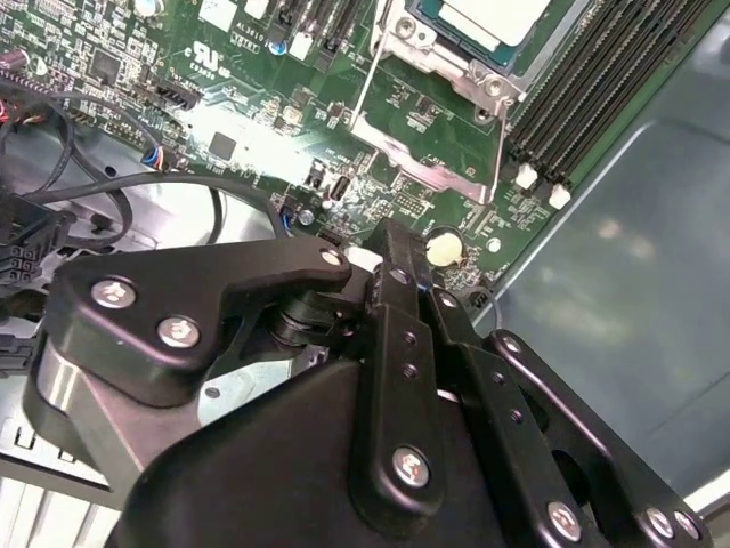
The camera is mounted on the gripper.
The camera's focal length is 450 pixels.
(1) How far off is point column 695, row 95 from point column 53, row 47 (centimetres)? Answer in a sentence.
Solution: Point column 695, row 95 lies at a distance from point column 53, row 47 of about 27.7 cm.
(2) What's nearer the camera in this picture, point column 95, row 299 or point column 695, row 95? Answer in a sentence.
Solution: Comparing how far point column 95, row 299 and point column 695, row 95 are from the camera, the nearer is point column 95, row 299.
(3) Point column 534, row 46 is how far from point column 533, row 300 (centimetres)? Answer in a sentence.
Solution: As the crow flies, point column 533, row 300 to point column 534, row 46 is 11.8 cm.
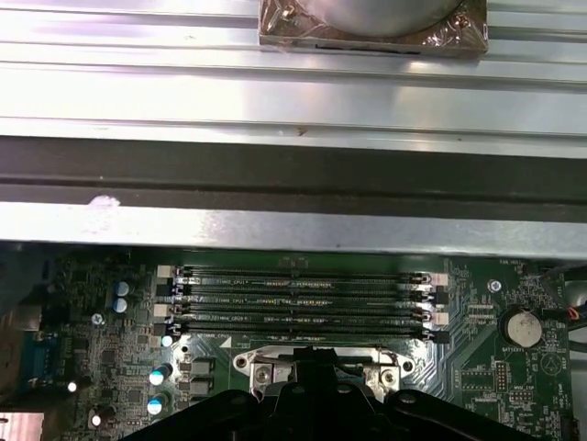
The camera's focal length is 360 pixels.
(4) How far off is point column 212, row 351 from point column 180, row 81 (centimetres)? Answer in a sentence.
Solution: Point column 212, row 351 lies at a distance from point column 180, row 81 of about 18.3 cm.
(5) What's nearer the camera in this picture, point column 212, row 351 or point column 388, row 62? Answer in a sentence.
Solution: Comparing how far point column 212, row 351 and point column 388, row 62 are from the camera, the nearer is point column 212, row 351.
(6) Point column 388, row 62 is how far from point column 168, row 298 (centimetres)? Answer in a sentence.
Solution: As the crow flies, point column 168, row 298 to point column 388, row 62 is 21.7 cm.
